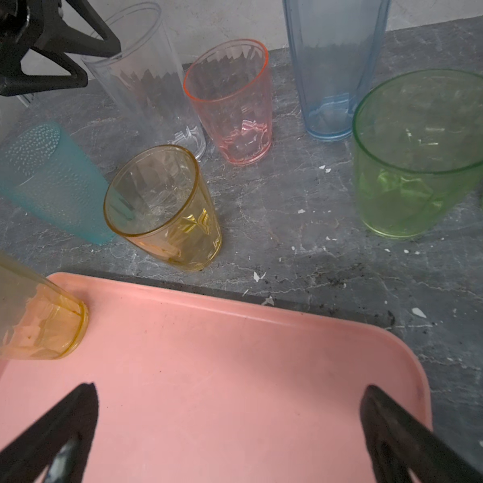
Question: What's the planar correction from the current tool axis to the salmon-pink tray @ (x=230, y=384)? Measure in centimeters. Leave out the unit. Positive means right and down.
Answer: (+0.4, +10.2)

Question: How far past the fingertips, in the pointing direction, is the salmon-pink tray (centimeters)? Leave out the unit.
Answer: 8.1

